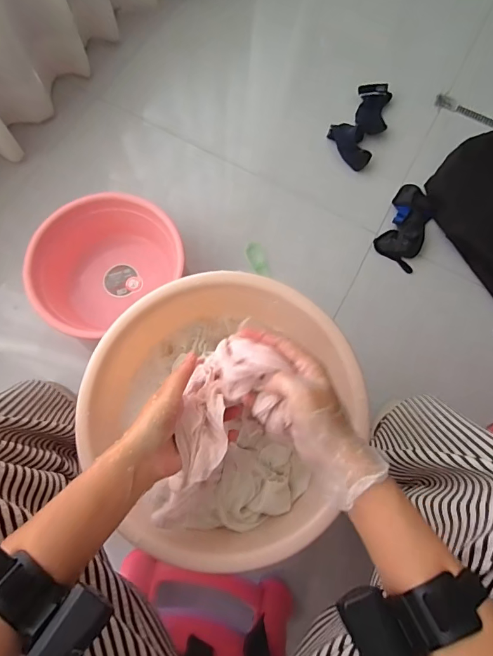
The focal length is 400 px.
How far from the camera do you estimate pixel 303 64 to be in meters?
1.931

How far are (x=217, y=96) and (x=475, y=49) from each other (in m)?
0.872

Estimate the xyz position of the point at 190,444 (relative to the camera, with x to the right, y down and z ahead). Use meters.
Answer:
(-0.055, 0.115, 0.402)

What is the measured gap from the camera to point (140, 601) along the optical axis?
1.457ft

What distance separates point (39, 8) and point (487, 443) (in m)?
1.151

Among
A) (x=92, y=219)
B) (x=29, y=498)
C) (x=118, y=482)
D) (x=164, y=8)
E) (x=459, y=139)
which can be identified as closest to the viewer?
(x=118, y=482)

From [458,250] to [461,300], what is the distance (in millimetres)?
115

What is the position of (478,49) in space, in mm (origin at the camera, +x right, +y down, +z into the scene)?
(645, -777, 1086)

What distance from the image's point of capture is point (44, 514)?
1.101ft

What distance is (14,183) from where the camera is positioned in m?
0.900

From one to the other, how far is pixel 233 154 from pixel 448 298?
1323 mm

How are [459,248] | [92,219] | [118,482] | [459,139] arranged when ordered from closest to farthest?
[118,482] < [92,219] < [459,248] < [459,139]

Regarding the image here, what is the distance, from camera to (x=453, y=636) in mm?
279

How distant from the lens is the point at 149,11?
109.0cm

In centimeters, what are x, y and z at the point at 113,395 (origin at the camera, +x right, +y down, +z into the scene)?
(-16.2, 8.1, 48.9)

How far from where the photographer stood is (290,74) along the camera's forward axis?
1966mm

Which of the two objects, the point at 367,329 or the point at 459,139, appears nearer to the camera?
the point at 367,329

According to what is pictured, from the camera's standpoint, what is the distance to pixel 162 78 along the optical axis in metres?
1.261

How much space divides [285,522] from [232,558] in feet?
0.250

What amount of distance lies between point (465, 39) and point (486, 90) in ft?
0.538

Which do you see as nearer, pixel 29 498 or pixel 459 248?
pixel 29 498

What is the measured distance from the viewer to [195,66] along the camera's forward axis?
52.49 inches
